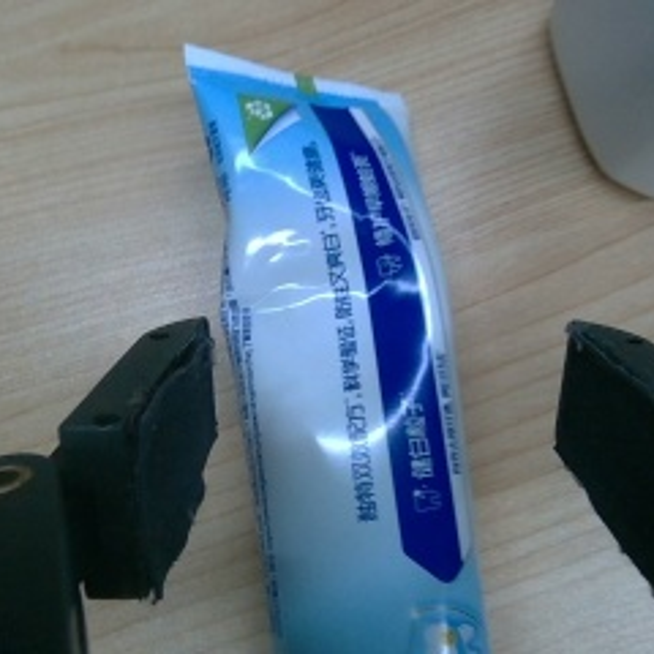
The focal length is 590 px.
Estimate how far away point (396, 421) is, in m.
0.111
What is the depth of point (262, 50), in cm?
16.5
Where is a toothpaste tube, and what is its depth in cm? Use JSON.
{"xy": [333, 309], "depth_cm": 11.7}
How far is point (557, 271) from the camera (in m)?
0.148
